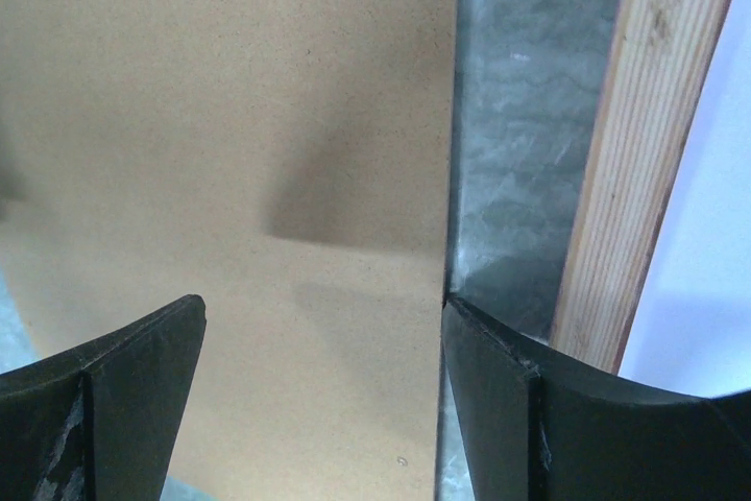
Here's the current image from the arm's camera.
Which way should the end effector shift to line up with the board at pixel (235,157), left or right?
Left
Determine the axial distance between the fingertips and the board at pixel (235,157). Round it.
2 in
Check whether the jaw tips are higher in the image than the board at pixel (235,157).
No
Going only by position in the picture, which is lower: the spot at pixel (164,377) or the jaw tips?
The spot at pixel (164,377)
